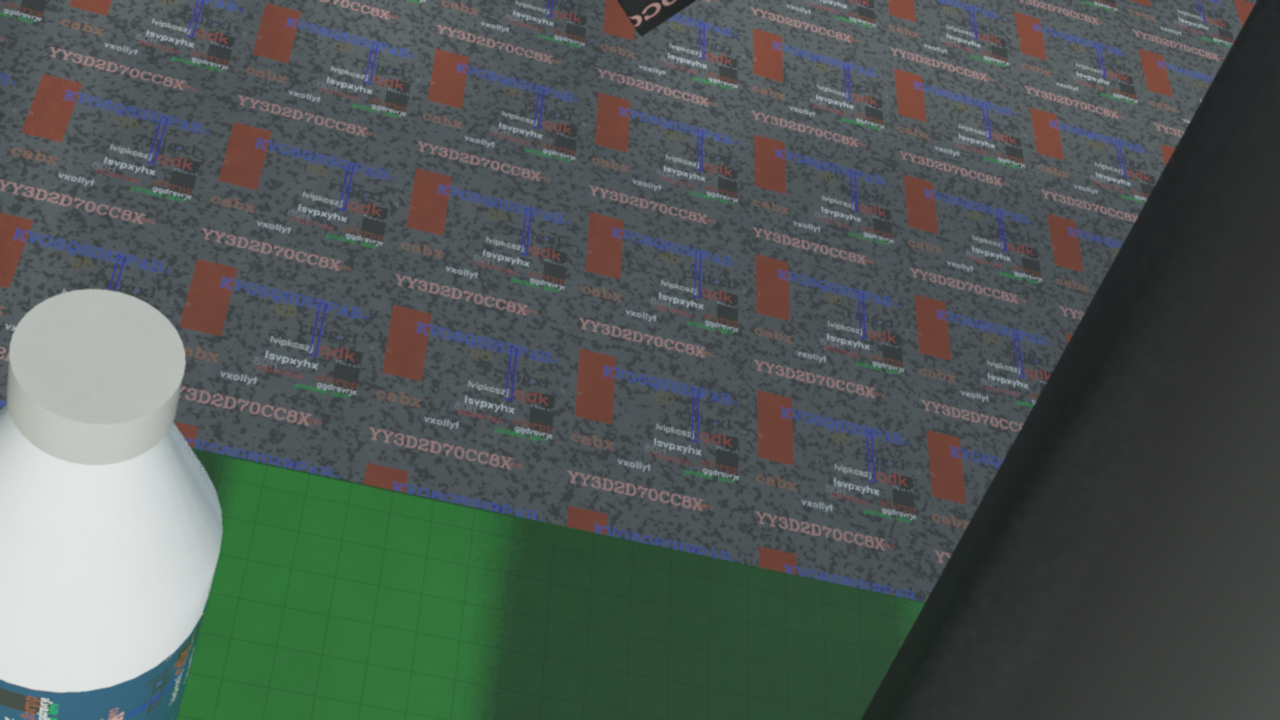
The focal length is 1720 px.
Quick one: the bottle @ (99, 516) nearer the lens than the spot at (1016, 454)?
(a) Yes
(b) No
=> b
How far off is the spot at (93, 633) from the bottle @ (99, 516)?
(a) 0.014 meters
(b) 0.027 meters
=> b
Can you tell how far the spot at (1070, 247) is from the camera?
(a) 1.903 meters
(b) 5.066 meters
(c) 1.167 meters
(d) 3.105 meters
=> a
